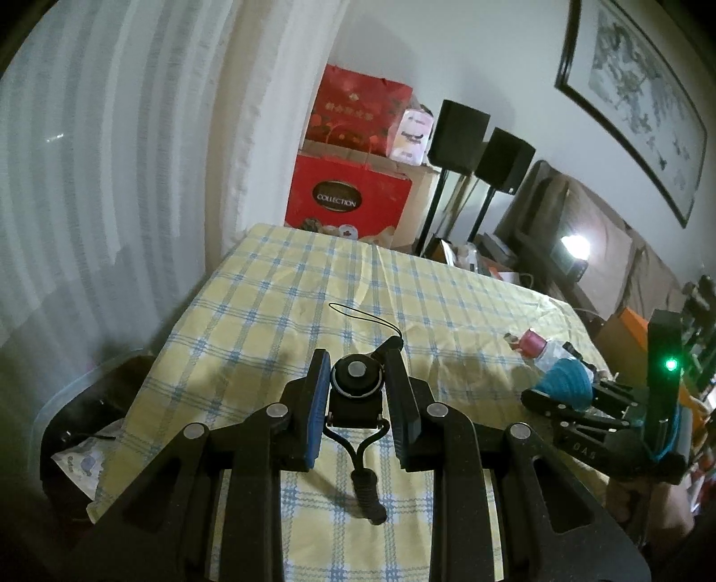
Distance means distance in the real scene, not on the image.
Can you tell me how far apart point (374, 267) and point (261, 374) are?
0.205 m

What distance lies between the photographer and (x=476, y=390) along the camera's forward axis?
0.712 ft

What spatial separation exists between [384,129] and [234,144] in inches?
17.91

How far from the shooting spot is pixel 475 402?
8.07 inches

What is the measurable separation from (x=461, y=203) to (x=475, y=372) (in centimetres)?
102.6

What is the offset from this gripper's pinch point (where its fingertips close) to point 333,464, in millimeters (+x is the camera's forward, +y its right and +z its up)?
(10, -14, -72)

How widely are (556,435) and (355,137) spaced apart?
0.679m

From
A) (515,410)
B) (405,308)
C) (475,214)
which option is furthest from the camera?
(475,214)

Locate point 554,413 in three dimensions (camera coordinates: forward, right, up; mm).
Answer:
(163, 160, -102)

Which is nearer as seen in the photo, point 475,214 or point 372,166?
point 372,166

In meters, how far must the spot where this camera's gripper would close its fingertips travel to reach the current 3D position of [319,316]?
0.120

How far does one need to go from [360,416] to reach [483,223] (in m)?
1.233

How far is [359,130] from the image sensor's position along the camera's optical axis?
0.597m

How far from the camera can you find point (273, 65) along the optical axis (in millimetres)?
228

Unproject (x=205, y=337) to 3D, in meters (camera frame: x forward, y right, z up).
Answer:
(0.191, -0.118, -0.040)

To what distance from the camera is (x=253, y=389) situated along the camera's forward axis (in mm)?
169

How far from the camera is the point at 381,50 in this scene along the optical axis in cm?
76.9

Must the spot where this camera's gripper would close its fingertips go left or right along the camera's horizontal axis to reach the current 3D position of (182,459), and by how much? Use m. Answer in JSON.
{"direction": "left", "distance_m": 0.046}

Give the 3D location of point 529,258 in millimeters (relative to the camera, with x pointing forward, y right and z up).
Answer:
(872, 637, 105)

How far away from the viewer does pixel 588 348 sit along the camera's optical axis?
0.328m

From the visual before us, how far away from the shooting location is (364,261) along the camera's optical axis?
1.141ft

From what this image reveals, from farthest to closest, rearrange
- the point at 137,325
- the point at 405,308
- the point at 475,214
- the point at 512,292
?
1. the point at 475,214
2. the point at 512,292
3. the point at 137,325
4. the point at 405,308

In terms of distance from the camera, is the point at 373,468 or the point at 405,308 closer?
the point at 373,468

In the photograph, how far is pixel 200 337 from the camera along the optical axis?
0.621 feet

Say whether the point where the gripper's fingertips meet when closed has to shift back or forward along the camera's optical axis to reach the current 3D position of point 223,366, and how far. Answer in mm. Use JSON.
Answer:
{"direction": "forward", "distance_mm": 46}

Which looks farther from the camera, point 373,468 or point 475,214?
point 475,214

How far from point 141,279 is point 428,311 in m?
0.393
